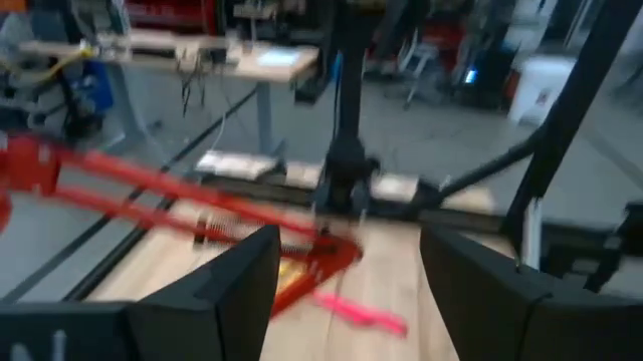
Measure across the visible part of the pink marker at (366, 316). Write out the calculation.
Real size ≈ 15.1 cm
Opposite edges: (314, 300), (407, 330)
Size in the image = √((407 - 314)² + (330 - 300)²) = 98 px
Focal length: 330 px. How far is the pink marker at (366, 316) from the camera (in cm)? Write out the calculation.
Distance = focal length × real size / size in the image = 330 × 15.1 / 98 = 50.8 cm
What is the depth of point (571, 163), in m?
2.801
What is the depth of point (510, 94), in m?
3.522
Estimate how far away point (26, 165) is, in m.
0.198
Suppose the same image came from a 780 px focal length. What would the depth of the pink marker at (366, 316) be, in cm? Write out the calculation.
Distance = focal length × real size / size in the image = 780 × 15.1 / 98 = 120.2 cm
